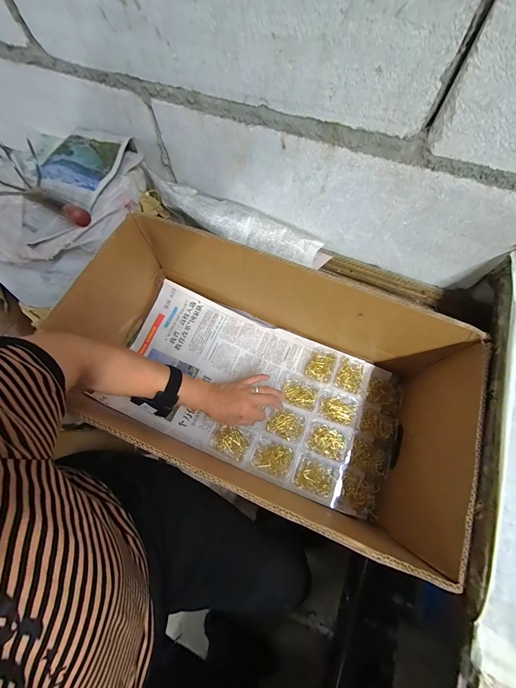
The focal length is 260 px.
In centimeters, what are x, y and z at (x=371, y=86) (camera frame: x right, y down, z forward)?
(12.8, -29.1, 29.9)

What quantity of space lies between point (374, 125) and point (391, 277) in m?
0.254

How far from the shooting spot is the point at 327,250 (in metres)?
0.532

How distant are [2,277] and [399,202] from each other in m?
0.680

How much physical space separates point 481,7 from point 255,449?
59.9 cm

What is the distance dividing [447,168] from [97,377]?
522mm

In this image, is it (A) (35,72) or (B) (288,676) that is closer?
(A) (35,72)

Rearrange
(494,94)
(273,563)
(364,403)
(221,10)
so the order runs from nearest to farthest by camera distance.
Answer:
(494,94), (221,10), (273,563), (364,403)

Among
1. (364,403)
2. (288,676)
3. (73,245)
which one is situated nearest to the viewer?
(73,245)

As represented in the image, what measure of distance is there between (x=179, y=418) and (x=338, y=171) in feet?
1.661

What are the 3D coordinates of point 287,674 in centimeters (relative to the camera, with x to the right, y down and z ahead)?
(8.8, 96.6, 77.4)

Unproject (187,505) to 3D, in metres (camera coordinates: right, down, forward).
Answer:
(-0.125, 0.287, 0.471)

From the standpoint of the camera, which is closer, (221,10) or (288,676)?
(221,10)

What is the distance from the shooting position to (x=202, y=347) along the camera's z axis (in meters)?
0.578

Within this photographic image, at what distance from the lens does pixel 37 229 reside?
44.6 centimetres

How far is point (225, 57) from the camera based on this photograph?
1.091 ft

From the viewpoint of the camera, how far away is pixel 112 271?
440mm

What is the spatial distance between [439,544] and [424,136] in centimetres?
55.4

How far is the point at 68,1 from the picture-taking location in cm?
34.6

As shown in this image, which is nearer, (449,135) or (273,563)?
(449,135)

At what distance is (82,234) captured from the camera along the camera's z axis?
417 millimetres

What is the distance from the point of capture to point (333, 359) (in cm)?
57.6

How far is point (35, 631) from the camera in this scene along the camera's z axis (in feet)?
0.583
